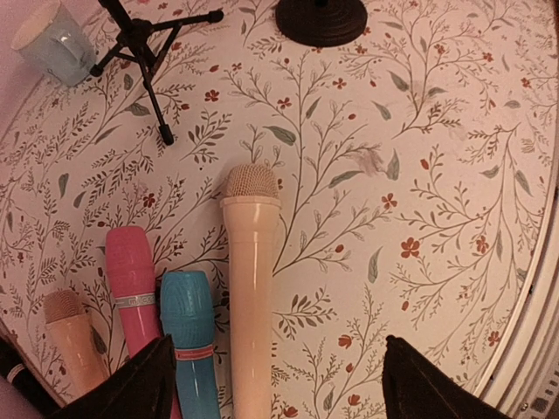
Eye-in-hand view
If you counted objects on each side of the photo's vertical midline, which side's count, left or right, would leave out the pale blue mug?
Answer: right
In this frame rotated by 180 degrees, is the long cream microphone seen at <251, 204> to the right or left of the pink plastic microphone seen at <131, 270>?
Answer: left
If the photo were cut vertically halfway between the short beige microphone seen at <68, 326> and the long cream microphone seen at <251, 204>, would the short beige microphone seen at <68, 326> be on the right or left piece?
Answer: left
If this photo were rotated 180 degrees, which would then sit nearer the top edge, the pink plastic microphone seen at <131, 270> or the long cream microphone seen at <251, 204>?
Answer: the pink plastic microphone
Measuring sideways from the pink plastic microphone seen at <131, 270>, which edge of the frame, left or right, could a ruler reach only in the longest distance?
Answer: right
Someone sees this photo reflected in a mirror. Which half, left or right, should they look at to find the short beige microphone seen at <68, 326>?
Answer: right
